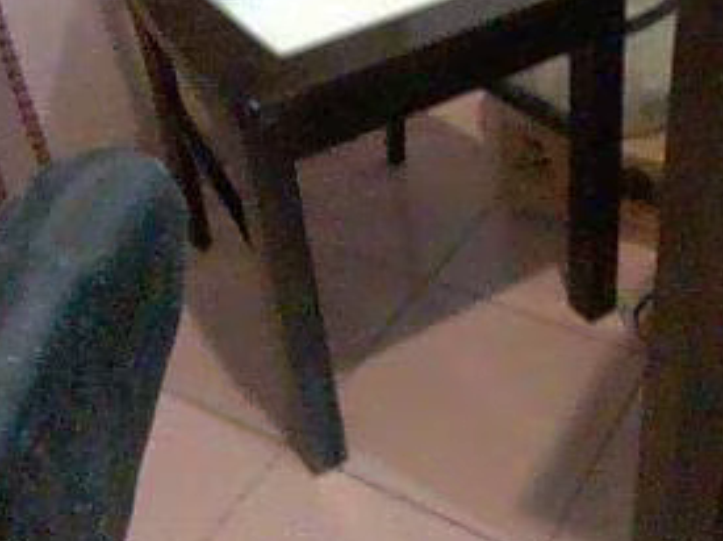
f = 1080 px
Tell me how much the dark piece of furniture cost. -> Can't tell its price from the photo
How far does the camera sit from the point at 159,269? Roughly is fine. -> 9 cm.
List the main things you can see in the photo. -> Dark furniture with legs, tiled floor, blue denim-like fabric, shadows
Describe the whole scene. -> A dark piece of furniture with straight legs and a pale top stands on a pinkish tiled floor, casting shadows beneath it. A rounded shape in blue, denim-like fabric is on the left, and a dark brown vertical surface runs along the right edge. The image is blurry and grainy.
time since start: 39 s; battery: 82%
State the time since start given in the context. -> 39 s
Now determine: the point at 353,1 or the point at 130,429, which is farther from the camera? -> The point at 353,1.
